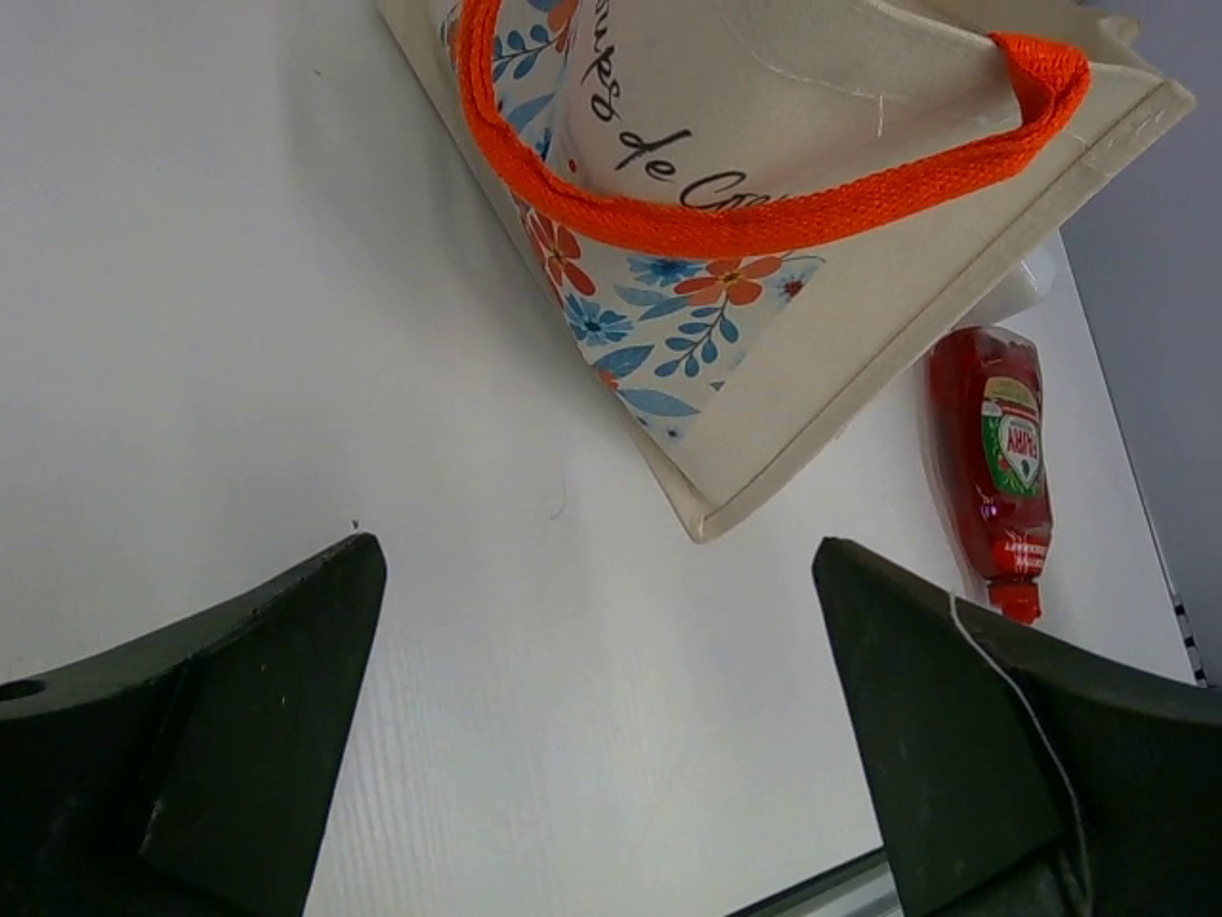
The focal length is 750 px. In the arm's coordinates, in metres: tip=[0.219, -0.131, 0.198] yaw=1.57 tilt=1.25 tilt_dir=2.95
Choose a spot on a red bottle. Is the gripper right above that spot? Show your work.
Red bottle: at (993, 459)
Where the gripper would land: (373, 639)
Offset right in the image ≈ 0.381 m
Offset up in the image ≈ 0.138 m
Image right, in the arm's axes = (cos(yaw), sin(yaw)) = (cos(1.57), sin(1.57)) = (0.001, 1.000)
Image up, in the arm's axes = (-sin(yaw), cos(yaw)) = (-1.000, 0.001)
Move = offset right × image right + offset up × image up = 0.381 × (0.001, 1.000) + 0.138 × (-1.000, 0.001) = (-0.138, 0.381) m
New position = tip + move = (0.219, -0.131) + (-0.138, 0.381) = (0.081, 0.250) m
Length of the move = √((-0.138)² + 0.381²) = 0.405 m
Lined up (within 0.02 m)? 0.405 ≥ 0.02, so no
